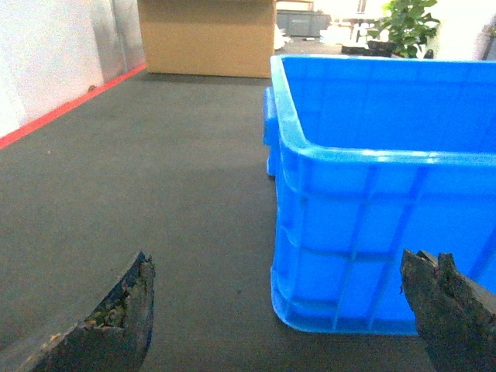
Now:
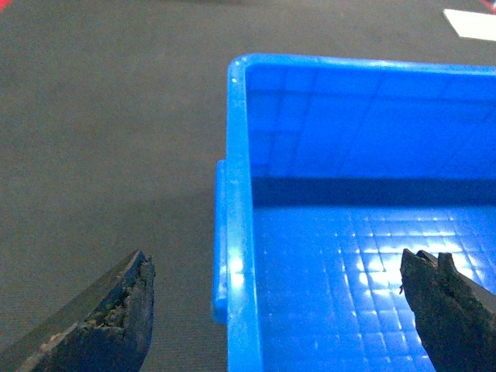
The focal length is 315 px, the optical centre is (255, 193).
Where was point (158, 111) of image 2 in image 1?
[214, 131]
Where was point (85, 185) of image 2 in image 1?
[162, 161]
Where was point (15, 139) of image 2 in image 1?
[115, 141]
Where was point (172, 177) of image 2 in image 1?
[224, 160]
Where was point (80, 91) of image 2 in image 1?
[159, 122]
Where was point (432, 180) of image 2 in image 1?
hidden
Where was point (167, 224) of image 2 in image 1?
[221, 180]
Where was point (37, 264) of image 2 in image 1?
[129, 194]
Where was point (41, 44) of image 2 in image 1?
[133, 102]
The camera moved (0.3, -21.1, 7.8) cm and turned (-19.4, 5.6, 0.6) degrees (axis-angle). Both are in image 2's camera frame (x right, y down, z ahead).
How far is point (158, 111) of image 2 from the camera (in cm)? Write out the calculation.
Same point in image 1: (214, 131)
Lens distortion: small
With the camera's turn undone = (214, 131) rotated by (19.4, -5.6, -0.6) degrees = (172, 5)
Shift in y = 5 − 111 = -106 px
Pixels from centre = 5 − 193 = -188 px
Depth = (focal length × move down − pixels from centre × move ahead) / shift = (315 × (-21.1) − (-188) × 7.8) / (-106) = (-6646.5 − (-1466.4)) / (-106) = -5180.1 / (-106) = 48.9 cm
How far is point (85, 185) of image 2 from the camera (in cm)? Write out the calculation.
Same point in image 1: (162, 161)
Lens distortion: small
With the camera's turn undone = (162, 161) rotated by (19.4, -5.6, -0.6) degrees = (115, 42)
Shift in y = 42 − 185 = -143 px
Pixels from centre = 42 − 193 = -151 px
Depth = (focal length × move down − pixels from centre × move ahead) / shift = (315 × (-21.1) − (-151) × 7.8) / (-143) = (-6646.5 − (-1177.8)) / (-143) = -5468.7 / (-143) = 38.2 cm
